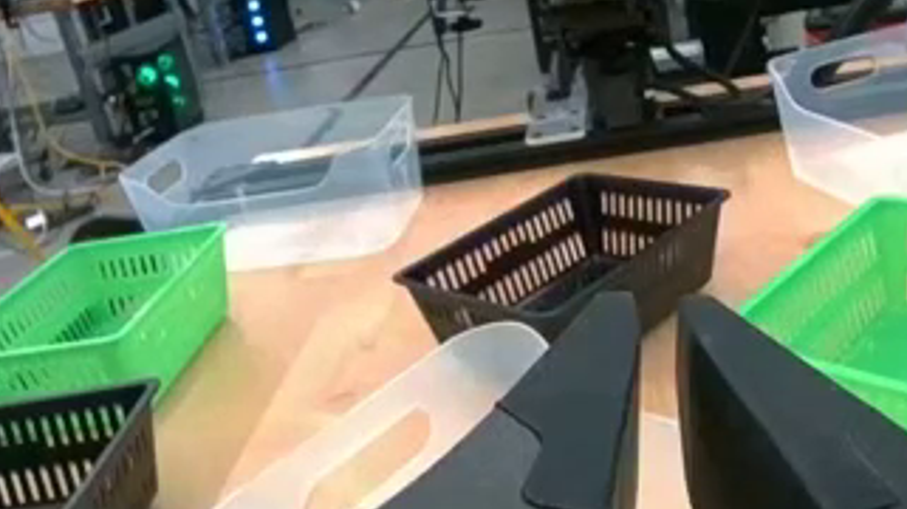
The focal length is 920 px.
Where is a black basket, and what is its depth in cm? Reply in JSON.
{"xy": [611, 233], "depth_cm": 56.4}
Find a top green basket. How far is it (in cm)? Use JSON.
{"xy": [108, 301], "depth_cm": 58.8}
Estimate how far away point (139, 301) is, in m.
0.591
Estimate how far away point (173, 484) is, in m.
0.422
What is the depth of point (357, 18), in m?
4.608
